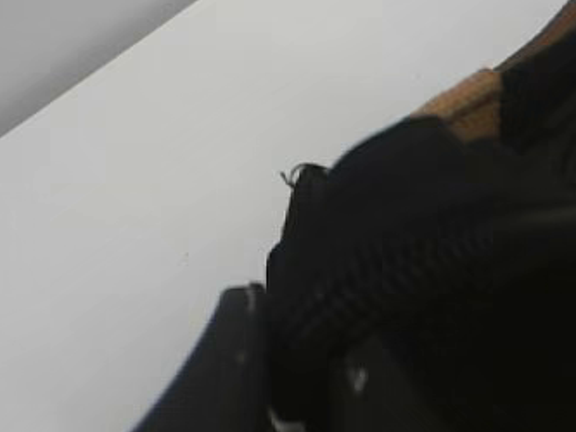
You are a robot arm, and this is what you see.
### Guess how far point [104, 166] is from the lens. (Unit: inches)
17.3 inches

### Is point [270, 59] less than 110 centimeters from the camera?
Yes

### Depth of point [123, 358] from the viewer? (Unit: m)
0.364 meters

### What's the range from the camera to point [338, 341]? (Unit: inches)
3.9 inches

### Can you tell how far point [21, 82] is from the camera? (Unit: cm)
47.7 centimeters

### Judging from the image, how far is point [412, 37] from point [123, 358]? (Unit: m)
0.265 meters

